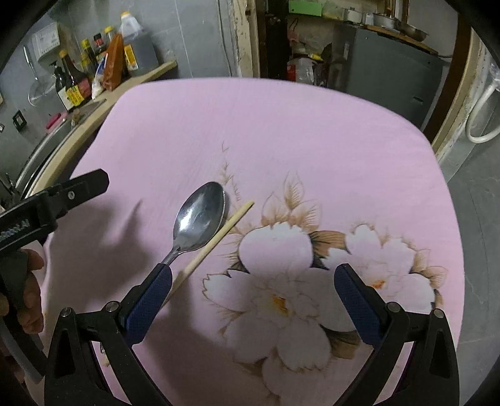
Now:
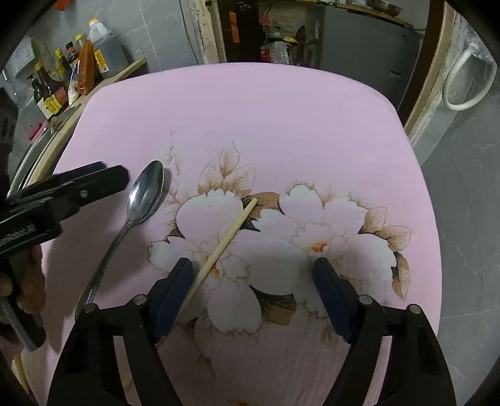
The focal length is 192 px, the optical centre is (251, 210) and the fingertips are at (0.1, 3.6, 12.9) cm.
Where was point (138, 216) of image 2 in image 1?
[189, 242]
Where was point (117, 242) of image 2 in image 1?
[160, 270]
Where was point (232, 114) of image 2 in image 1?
[287, 138]
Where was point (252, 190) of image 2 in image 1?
[319, 226]
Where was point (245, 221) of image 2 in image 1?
[314, 258]
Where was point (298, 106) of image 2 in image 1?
[349, 138]
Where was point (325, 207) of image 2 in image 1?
[383, 247]
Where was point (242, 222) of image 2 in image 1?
[312, 259]
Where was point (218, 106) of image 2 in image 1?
[270, 128]
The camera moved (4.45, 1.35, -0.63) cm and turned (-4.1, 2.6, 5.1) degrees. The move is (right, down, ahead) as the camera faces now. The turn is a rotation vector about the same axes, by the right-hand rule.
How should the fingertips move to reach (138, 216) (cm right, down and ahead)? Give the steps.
Same point in image 1: (189, 242)
Lens distortion: too large to triangulate
Depth: about 12.5 cm
Right of the camera: about -8.4 cm
Down from the camera: about 0.5 cm
Offset = (right, down, depth) - fingertips = (-8.4, 0.5, 12.5) - (0.1, 3.6, 12.9) = (-8.5, -3.1, -0.4) cm
Between the fingers? no
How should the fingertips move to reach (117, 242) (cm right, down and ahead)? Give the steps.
Same point in image 1: (160, 270)
Lens distortion: too large to triangulate
Depth: about 12.8 cm
Right of the camera: about -11.0 cm
Down from the camera: about 2.6 cm
Offset = (right, down, depth) - fingertips = (-11.0, 2.6, 12.8) - (0.1, 3.6, 12.9) = (-11.1, -1.0, -0.1) cm
Between the fingers? no
